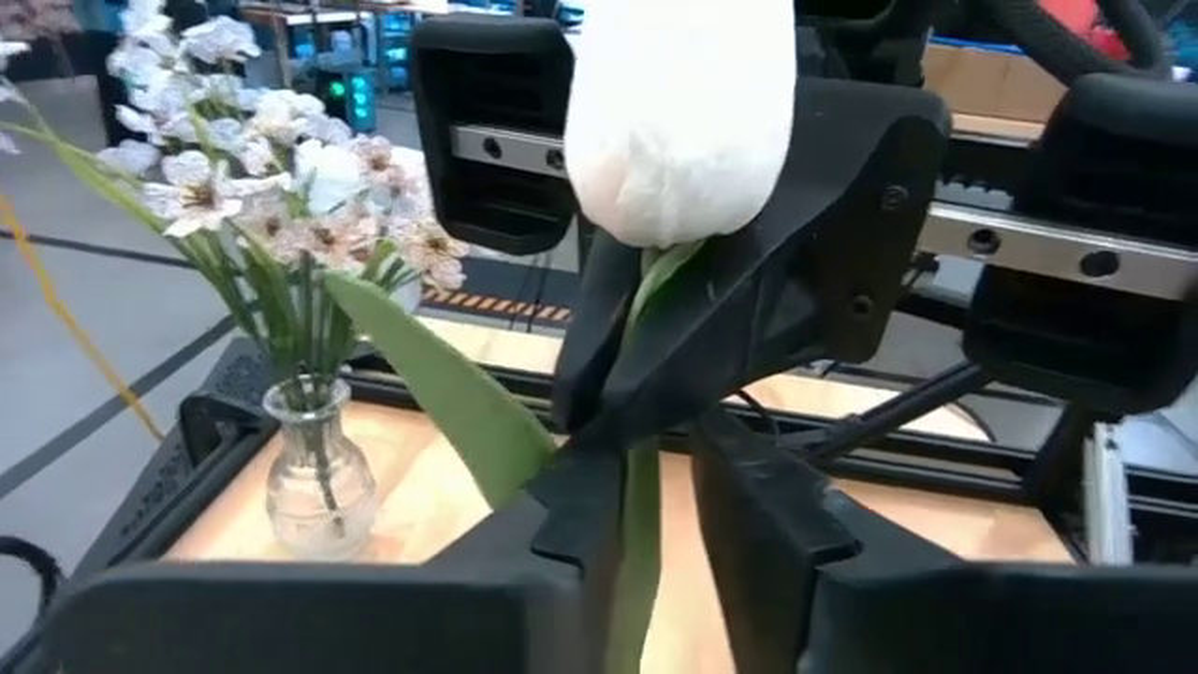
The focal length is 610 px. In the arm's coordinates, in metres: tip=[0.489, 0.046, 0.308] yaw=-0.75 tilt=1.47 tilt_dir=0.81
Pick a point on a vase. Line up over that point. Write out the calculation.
Vase: at (322, 498)
Where the gripper would land: (660, 449)
Offset right in the image ~ -0.179 m
Offset up in the image ~ 0.233 m (measured parallel to the ground, though from here the point appears below the landing spot)
Image right, in the arm's axes = (cos(yaw), sin(yaw)) = (cos(-0.75), sin(-0.75)) = (0.732, -0.682)
Image up, in the arm's axes = (-sin(yaw), cos(yaw)) = (0.682, 0.732)
Move = offset right * image right + offset up * image up = -0.179 * (0.732, -0.682) + 0.233 * (0.682, 0.732) = (0.028, 0.293) m
Target = tip + move = (0.489, 0.046) + (0.028, 0.293) = (0.517, 0.339) m
Length of the move = sqrt(0.028**2 + 0.293**2) = 0.294 m
Already lined up (within 0.02 m)? 0.294 >= 0.02, so no
